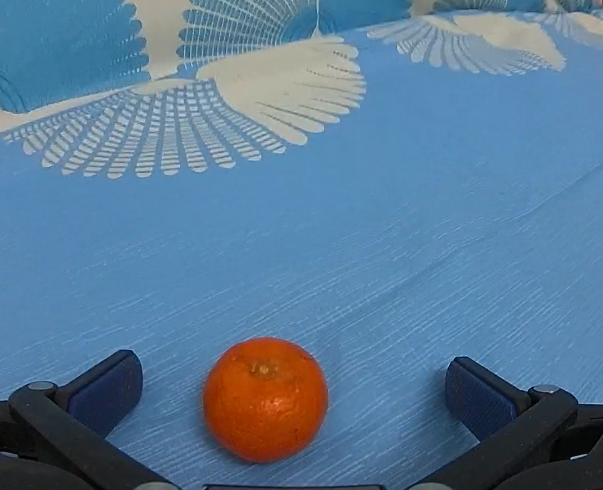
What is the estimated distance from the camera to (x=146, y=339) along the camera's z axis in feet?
0.511

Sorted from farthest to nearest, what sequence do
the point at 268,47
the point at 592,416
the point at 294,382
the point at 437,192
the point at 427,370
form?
the point at 268,47
the point at 437,192
the point at 427,370
the point at 294,382
the point at 592,416

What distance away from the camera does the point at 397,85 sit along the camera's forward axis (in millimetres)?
323

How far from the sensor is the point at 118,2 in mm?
306

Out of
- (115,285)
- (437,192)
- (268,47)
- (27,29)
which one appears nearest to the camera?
(115,285)

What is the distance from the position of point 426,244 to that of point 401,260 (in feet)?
0.055

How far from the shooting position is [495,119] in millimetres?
290

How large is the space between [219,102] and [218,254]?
14.7cm

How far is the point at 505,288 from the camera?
0.574 ft

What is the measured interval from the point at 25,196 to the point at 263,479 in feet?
0.647

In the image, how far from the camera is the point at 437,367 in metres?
0.147

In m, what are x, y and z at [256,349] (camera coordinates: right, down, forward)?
(-0.012, 0.029, 0.126)

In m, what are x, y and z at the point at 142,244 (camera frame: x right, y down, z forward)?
(-0.069, 0.000, 0.195)

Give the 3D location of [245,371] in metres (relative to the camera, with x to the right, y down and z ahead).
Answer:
(-0.015, 0.034, 0.121)

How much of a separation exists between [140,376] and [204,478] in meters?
0.039

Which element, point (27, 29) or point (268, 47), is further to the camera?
point (268, 47)

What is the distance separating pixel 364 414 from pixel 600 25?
780 millimetres

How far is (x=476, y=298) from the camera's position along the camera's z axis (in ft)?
0.561

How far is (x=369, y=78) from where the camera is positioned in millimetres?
329

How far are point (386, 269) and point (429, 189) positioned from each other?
64 millimetres

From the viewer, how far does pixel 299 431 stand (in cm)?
11.7

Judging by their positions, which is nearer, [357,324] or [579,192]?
[357,324]

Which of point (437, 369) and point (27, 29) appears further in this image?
point (27, 29)
